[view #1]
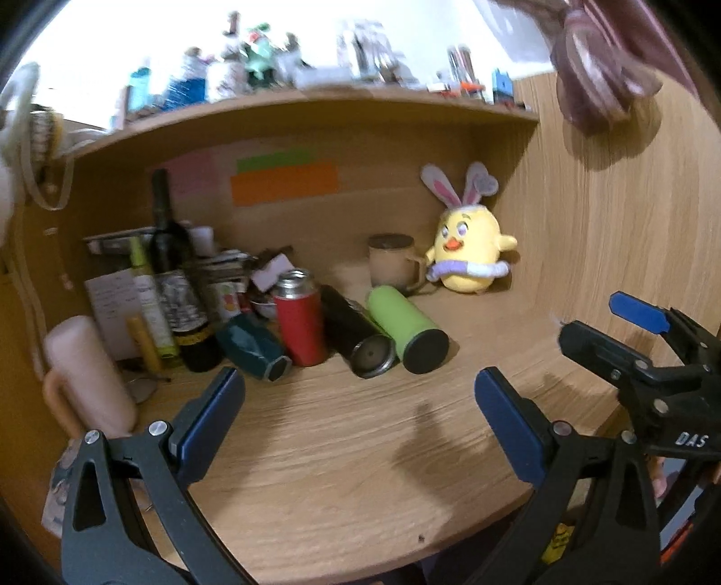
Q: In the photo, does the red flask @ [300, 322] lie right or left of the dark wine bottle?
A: Right.
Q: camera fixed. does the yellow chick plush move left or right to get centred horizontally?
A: Left.
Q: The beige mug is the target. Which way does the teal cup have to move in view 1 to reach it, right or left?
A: Right.
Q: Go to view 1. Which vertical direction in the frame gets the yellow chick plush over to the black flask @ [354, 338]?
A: Down.
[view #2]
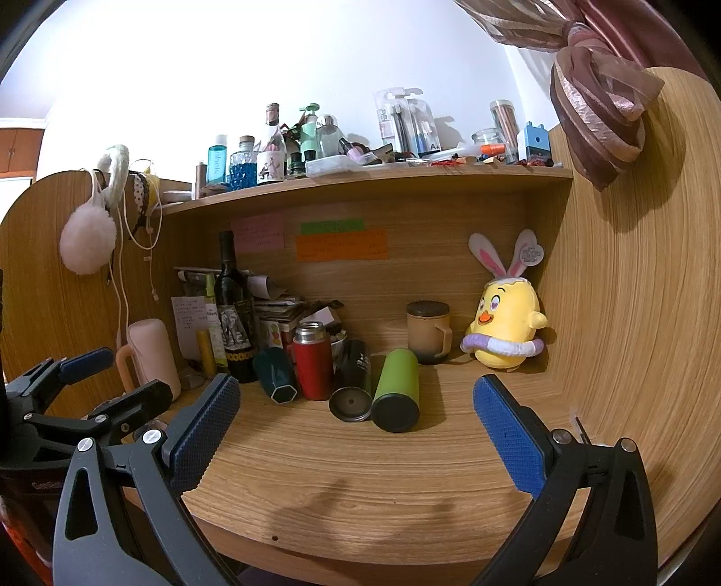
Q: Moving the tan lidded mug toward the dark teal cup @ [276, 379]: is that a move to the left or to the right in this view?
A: Left.
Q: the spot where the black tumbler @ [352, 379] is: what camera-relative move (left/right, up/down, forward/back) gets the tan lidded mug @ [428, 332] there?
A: 5.7 inches left; 2.2 inches down; 5.0 inches back.
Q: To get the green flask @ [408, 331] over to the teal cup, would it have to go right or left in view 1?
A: Left.
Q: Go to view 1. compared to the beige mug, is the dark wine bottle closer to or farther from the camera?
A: Closer.
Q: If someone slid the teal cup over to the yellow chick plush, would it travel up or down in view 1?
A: Up.
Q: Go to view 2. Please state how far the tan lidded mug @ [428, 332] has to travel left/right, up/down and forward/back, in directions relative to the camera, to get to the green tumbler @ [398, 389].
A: 3.4 inches left; 2.3 inches down; 6.7 inches back.
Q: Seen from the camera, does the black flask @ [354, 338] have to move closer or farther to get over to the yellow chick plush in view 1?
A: Farther.
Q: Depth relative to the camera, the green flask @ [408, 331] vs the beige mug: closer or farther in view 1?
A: Closer.
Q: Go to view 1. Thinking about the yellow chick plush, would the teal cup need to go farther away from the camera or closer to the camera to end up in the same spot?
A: Farther.
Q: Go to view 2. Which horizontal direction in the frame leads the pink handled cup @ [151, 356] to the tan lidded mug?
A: Right.
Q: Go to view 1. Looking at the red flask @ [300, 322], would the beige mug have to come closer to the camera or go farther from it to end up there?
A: Closer.
